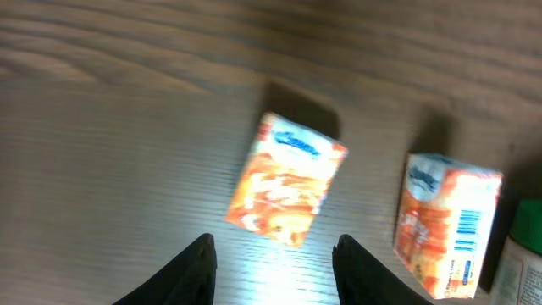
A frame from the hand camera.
gripper tip distance to the orange Kleenex pack at (450, 187) ... 11cm
